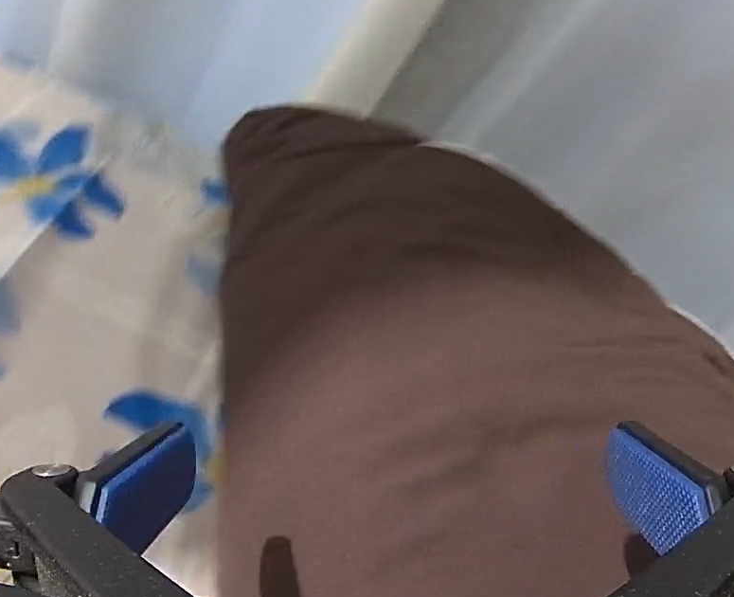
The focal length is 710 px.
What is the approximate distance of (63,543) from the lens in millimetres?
77

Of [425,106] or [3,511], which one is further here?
[425,106]

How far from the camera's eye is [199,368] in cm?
33.4

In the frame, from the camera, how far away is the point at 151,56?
1.598 ft

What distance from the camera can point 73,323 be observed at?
32.0 cm

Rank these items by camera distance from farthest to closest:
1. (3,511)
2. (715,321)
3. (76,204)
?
(715,321)
(76,204)
(3,511)

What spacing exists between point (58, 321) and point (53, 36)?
27.8 centimetres

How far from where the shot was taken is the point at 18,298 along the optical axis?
31.6 cm

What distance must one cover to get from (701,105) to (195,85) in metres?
0.397

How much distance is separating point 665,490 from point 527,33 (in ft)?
1.432

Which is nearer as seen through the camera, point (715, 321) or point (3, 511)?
point (3, 511)

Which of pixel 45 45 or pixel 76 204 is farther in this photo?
pixel 45 45

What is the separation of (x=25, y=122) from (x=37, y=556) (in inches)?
16.55

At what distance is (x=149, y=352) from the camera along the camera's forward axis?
0.328 meters

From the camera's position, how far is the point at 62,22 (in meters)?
0.468

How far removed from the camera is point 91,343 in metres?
0.317

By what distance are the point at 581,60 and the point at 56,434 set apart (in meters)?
0.431

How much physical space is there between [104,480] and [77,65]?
47.5cm

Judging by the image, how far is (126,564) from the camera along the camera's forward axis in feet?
0.244

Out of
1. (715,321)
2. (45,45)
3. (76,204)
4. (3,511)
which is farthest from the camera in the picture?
(715,321)

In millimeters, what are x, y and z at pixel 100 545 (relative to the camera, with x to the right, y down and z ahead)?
(-33, 30, 78)

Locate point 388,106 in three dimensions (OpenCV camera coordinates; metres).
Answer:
(0.016, -0.145, 0.517)

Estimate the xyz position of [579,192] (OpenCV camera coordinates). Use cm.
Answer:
(17.5, -8.6, 55.7)
